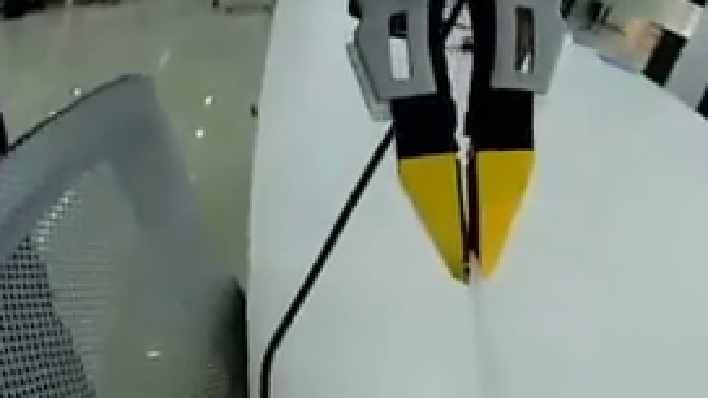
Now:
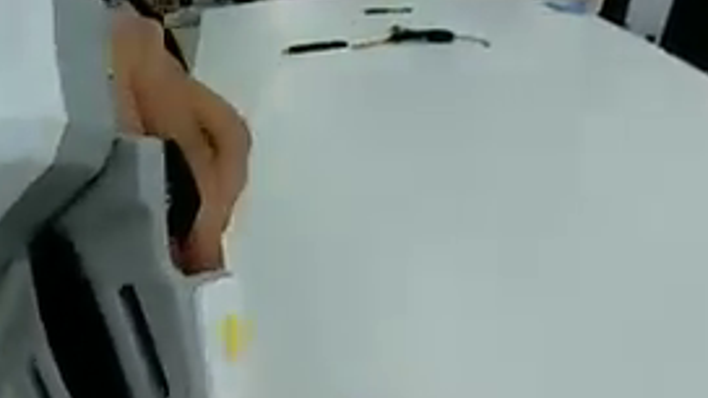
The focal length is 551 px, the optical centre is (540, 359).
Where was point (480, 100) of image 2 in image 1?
[545, 116]
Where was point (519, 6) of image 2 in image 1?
[574, 52]
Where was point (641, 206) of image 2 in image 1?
[690, 234]
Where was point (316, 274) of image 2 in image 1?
[394, 209]
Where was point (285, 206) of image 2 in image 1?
[364, 150]
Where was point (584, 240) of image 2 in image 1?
[642, 247]
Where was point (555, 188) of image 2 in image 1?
[615, 201]
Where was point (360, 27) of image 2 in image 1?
hidden
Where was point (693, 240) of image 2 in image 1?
out of view
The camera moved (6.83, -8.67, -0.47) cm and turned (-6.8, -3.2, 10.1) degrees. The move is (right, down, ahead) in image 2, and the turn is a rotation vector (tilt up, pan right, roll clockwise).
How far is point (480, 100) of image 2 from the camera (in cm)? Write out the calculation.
Same point in image 1: (545, 116)
Lens distortion: too large to triangulate
Depth ≈ 78.2 cm
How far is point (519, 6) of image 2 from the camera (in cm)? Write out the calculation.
Same point in image 1: (574, 52)
Lens distortion: too large to triangulate
Depth ≈ 140.7 cm
